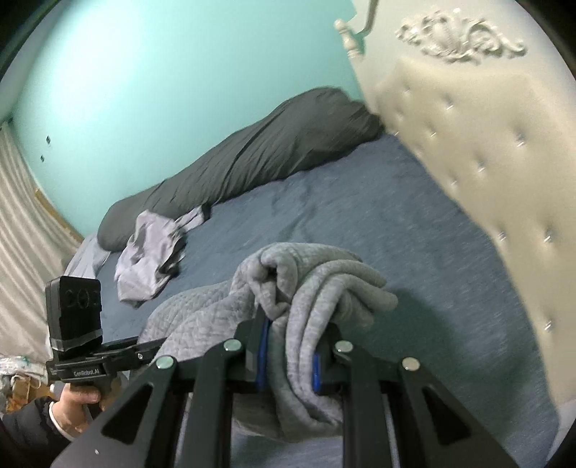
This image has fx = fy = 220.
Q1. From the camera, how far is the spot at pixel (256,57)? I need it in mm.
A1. Approximately 669 millimeters

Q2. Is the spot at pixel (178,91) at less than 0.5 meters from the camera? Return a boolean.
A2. False

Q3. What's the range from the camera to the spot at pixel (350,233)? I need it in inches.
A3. Approximately 20.2 inches

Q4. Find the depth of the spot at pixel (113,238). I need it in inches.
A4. Approximately 42.9 inches

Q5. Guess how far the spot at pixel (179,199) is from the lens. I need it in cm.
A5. Approximately 95.3 centimeters

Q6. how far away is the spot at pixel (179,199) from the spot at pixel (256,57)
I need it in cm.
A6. Approximately 74.0 centimeters

